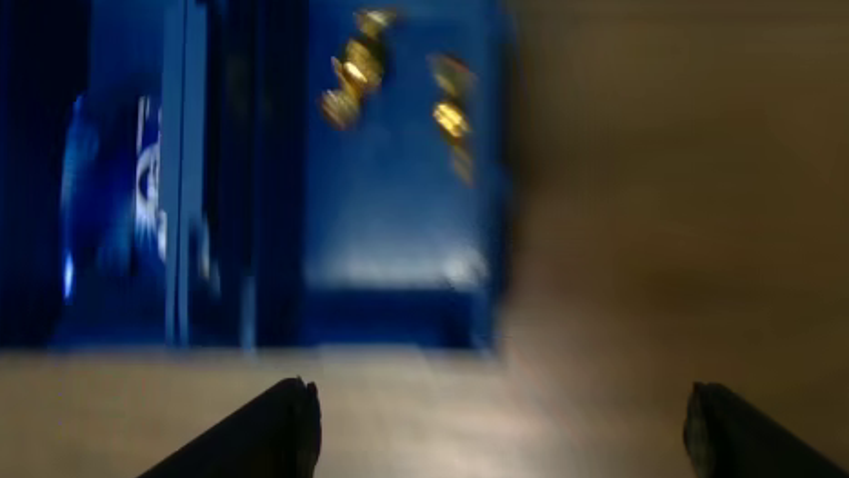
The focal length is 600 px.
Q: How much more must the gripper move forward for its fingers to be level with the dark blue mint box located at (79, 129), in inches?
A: 5.6 in in the pointing direction.
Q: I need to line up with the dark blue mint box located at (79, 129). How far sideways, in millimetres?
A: Something like 173 mm left.
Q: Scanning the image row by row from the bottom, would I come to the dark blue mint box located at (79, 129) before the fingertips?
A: No.
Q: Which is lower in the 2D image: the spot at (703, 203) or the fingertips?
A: In the 2D image, the fingertips appear lower than the spot at (703, 203).
